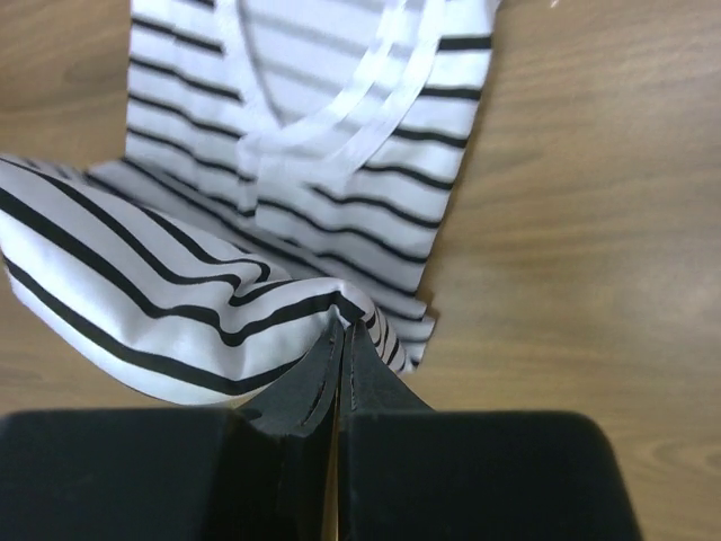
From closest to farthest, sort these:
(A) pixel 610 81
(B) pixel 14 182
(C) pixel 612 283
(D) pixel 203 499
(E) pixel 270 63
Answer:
(D) pixel 203 499
(B) pixel 14 182
(A) pixel 610 81
(C) pixel 612 283
(E) pixel 270 63

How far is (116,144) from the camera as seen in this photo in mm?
262

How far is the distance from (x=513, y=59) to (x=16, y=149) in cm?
31.6

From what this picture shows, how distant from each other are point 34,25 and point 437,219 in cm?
26.3

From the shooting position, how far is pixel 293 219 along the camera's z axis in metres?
0.229

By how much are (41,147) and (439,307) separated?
0.275 metres

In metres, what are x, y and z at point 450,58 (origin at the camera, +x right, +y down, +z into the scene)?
(0.035, -0.087, 0.178)

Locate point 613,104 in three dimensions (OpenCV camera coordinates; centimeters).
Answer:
(9.4, -6.4, 16.6)

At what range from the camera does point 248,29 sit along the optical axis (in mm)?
205

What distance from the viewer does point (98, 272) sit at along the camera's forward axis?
144mm

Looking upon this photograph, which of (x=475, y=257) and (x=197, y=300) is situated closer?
(x=197, y=300)

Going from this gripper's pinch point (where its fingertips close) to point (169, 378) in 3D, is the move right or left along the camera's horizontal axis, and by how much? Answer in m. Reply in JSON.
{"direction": "left", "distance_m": 0.059}

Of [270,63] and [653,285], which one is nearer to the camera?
[653,285]

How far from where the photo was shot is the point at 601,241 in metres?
0.182

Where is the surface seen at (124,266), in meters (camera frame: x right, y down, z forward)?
(-0.081, -0.002, 0.151)

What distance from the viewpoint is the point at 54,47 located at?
0.258 meters

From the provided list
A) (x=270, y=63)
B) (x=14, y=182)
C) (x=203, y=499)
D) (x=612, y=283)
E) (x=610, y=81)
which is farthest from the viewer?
(x=270, y=63)

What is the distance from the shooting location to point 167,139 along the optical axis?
9.61 inches

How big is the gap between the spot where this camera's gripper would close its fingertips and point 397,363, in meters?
0.074

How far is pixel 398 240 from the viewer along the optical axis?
0.210 meters

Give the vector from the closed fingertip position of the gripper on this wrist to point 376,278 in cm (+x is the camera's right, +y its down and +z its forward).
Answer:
(1.2, -1.7, 7.0)

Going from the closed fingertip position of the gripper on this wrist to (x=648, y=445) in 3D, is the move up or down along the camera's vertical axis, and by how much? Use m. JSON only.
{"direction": "down", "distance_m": 0.059}

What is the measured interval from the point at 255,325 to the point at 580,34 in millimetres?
160

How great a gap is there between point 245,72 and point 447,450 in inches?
8.60

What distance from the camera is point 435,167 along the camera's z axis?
192 mm

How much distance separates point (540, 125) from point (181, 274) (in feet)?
0.496

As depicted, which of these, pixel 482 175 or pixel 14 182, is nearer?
pixel 14 182
